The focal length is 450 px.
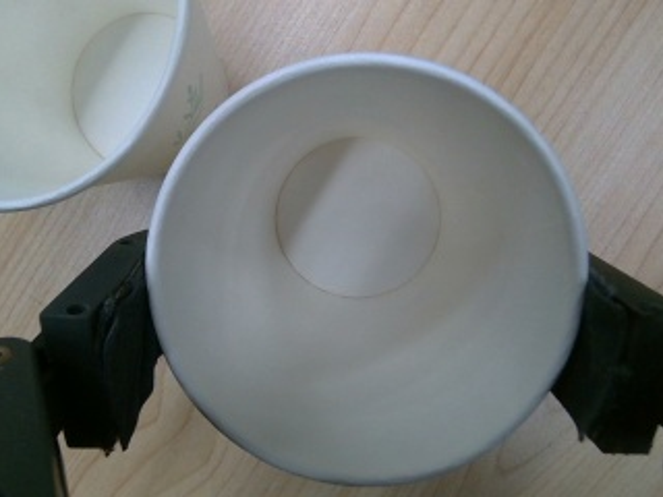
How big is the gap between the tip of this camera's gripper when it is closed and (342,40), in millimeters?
80

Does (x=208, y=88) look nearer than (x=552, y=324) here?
No

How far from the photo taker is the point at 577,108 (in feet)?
0.503

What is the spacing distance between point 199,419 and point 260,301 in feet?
0.255

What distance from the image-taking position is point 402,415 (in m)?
0.087

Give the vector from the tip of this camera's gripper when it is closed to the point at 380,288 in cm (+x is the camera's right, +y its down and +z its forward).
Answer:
(1.6, 1.1, 3.7)

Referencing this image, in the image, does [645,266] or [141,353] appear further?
[645,266]

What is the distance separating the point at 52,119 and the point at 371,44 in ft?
0.348

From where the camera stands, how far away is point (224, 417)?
0.076 metres

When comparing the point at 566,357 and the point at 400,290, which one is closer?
the point at 566,357

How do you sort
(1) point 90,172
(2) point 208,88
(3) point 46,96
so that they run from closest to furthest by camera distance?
(1) point 90,172 < (2) point 208,88 < (3) point 46,96

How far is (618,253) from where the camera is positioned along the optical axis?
158 millimetres

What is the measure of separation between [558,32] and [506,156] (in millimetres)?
98

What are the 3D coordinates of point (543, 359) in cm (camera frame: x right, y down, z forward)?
(3.6, 1.9, 8.0)

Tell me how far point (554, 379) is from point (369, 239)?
0.080 m

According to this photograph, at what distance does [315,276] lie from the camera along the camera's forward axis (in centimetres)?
15.1

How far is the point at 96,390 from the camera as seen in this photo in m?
0.064

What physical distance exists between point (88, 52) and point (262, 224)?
0.294 ft

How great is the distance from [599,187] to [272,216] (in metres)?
0.108

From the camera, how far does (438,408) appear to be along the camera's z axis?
86 millimetres

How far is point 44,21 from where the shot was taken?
0.129m

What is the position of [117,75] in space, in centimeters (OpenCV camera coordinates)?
(-7.4, -5.9, 14.8)

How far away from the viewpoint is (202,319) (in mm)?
86

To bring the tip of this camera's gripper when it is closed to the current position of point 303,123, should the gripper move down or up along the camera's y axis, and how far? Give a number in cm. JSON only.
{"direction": "up", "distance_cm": 2.9}

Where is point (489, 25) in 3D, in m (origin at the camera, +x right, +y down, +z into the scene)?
(0.051, -0.072, 0.150)

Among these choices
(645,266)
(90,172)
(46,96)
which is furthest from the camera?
(645,266)

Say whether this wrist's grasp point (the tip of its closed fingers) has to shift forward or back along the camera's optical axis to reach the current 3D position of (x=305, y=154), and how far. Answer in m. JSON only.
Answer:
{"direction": "forward", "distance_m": 0.028}
